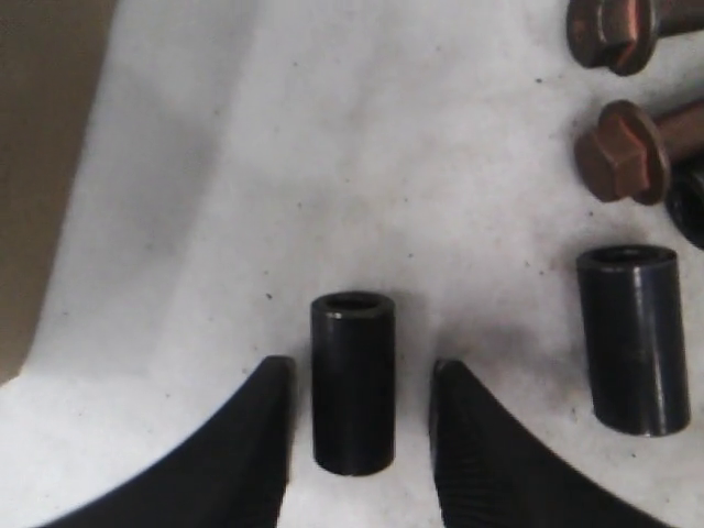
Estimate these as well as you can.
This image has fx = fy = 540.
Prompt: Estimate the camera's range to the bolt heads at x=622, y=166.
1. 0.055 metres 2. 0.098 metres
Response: 2

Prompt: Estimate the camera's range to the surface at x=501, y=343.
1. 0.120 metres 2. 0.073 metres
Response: 1

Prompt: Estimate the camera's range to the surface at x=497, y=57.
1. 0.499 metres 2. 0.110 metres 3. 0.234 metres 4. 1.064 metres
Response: 2

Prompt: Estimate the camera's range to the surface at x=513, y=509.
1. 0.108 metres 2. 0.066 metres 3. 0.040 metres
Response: 2

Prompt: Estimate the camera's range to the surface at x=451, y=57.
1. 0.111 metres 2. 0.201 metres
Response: 1

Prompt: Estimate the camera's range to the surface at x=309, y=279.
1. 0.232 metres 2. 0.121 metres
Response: 2

